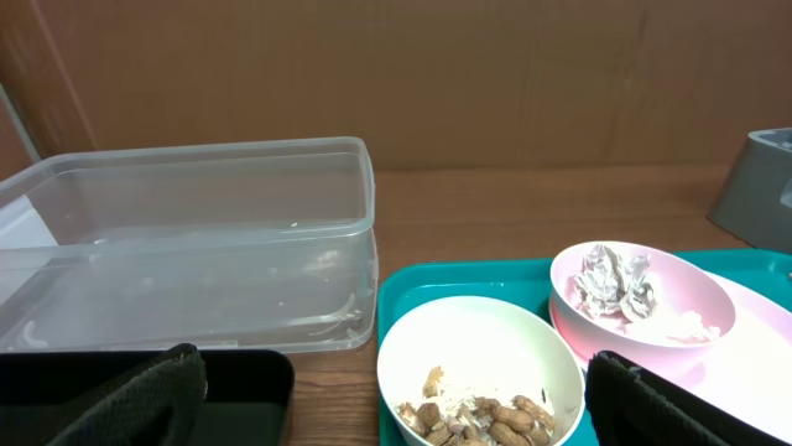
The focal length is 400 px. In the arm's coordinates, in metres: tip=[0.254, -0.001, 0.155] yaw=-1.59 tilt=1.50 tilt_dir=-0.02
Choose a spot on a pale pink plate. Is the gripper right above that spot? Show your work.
Pale pink plate: pixel (740, 377)
Spot straight below the gripper: below the image
Offset right in the image: about 0.239 m
Offset up in the image: about 0.121 m
Image right, in the arm's axes = (cos(yaw), sin(yaw)) = (cos(-1.59), sin(-1.59)) = (-0.019, -1.000)
Image up, in the arm's axes = (-sin(yaw), cos(yaw)) = (1.000, -0.019)
Move = offset right * image right + offset up * image up = 0.239 * (-0.019, -1.000) + 0.121 * (1.000, -0.019) = (0.116, -0.241) m
Goal = tip + move = (0.254, -0.001) + (0.116, -0.241) = (0.370, -0.242) m
Distance to move = sqrt(0.116^2 + (-0.241)^2) = 0.267 m
Lined up (within 0.02 m)? 0.267 >= 0.02, so no
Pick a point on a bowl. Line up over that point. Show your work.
Bowl: pixel (472, 332)
Spot straight below the gripper: below the image
Offset right in the image: about 0.054 m
Offset up in the image: about 0.145 m
Image right, in the arm's axes = (cos(yaw), sin(yaw)) = (cos(-1.59), sin(-1.59)) = (-0.019, -1.000)
Image up, in the arm's axes = (-sin(yaw), cos(yaw)) = (1.000, -0.019)
Move = offset right * image right + offset up * image up = 0.054 * (-0.019, -1.000) + 0.145 * (1.000, -0.019) = (0.144, -0.057) m
Goal = tip + move = (0.254, -0.001) + (0.144, -0.057) = (0.398, -0.058) m
Distance to move = sqrt(0.144^2 + (-0.057)^2) = 0.155 m
Lined up already (within 0.02 m)? 0.155 >= 0.02, so no
